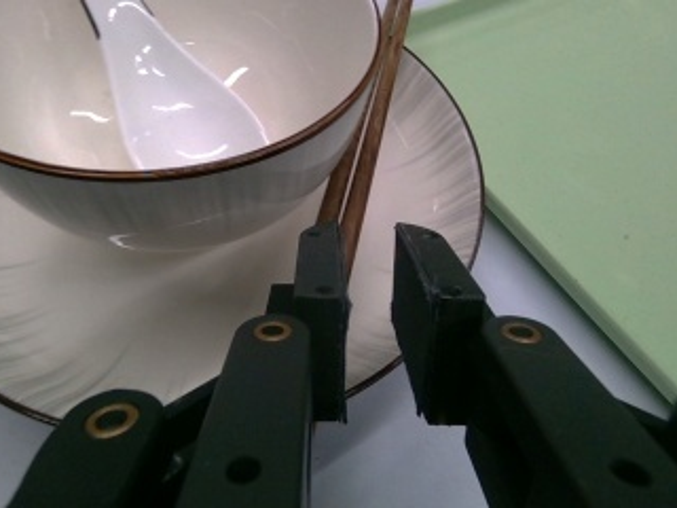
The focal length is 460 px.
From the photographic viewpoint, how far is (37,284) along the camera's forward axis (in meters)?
0.141

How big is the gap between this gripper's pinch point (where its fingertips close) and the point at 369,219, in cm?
6.1

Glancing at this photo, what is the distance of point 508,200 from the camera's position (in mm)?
190

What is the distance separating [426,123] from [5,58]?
0.141 metres

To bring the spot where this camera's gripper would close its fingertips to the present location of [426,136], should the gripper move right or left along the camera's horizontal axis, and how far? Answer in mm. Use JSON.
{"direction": "right", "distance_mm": 28}

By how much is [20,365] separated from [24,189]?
5.3 cm

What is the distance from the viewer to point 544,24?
0.254 m

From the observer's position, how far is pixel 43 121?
140 millimetres

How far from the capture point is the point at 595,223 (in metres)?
0.191

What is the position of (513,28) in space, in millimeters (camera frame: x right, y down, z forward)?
(93, -120, 248)

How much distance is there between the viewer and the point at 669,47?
257 mm

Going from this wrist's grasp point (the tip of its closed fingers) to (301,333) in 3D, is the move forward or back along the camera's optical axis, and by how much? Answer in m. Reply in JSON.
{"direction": "back", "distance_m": 0.042}

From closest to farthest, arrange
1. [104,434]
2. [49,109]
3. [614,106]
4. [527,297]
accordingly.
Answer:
1. [104,434]
2. [49,109]
3. [527,297]
4. [614,106]

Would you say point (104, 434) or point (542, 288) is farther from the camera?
point (542, 288)

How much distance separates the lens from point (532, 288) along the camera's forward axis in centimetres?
17.3

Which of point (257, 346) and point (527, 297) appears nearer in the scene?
point (257, 346)

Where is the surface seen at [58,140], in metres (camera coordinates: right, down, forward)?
(-0.089, -0.036, 0.142)

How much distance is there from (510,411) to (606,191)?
0.564ft

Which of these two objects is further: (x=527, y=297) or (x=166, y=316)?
(x=527, y=297)

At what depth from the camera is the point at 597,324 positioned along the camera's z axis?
16.6 cm

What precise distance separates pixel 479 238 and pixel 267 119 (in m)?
0.079

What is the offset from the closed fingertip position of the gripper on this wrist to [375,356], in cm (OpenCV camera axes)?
(0.5, 2.0, 1.2)

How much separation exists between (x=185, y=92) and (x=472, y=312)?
0.385ft

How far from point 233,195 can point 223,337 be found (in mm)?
60

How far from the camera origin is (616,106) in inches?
8.96

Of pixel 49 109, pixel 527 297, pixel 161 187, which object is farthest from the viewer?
pixel 527 297

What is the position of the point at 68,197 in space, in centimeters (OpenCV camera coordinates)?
(-5.5, -1.1, 9.1)
